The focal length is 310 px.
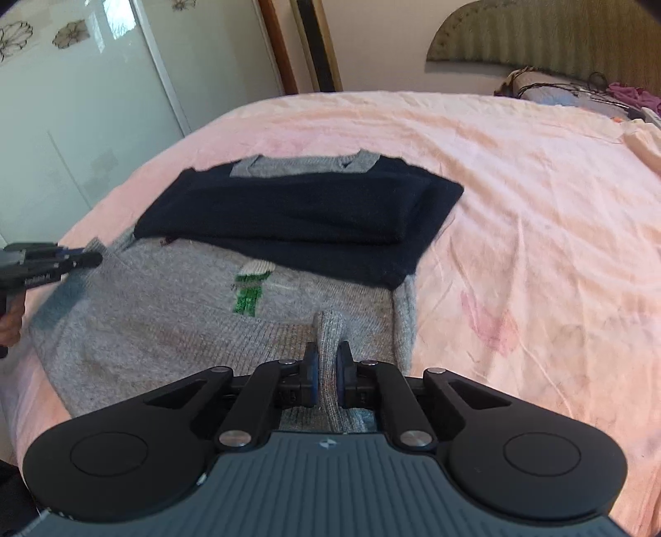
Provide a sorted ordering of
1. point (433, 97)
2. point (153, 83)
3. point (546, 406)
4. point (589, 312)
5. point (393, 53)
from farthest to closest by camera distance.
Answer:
point (393, 53)
point (153, 83)
point (433, 97)
point (589, 312)
point (546, 406)

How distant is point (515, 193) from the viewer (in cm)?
25.6

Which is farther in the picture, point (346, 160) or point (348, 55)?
point (348, 55)

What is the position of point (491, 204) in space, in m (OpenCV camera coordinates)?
(0.154, -0.068, 0.253)

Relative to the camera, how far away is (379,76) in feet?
3.933

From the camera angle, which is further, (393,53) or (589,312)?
(393,53)

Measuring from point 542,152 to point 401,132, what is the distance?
0.202 metres

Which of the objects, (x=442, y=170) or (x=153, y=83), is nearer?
(x=442, y=170)

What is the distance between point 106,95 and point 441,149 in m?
0.942

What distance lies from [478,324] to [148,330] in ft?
0.798

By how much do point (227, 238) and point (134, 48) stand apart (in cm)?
94.8

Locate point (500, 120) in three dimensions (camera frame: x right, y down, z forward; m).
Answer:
(0.279, -0.251, 0.390)

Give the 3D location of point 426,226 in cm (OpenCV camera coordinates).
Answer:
(7.9, -4.0, 23.2)

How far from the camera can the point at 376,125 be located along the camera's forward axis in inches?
17.17

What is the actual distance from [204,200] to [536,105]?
61.9cm

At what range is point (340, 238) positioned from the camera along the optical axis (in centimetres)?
23.9

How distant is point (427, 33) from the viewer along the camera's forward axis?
95.0 centimetres

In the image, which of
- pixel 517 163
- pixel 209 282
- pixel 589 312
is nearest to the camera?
pixel 589 312

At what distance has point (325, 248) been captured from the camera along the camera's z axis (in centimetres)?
24.1

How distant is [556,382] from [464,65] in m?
1.370

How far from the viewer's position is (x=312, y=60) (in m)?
1.067

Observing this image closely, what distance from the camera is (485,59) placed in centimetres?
90.6

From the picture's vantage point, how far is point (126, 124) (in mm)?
722
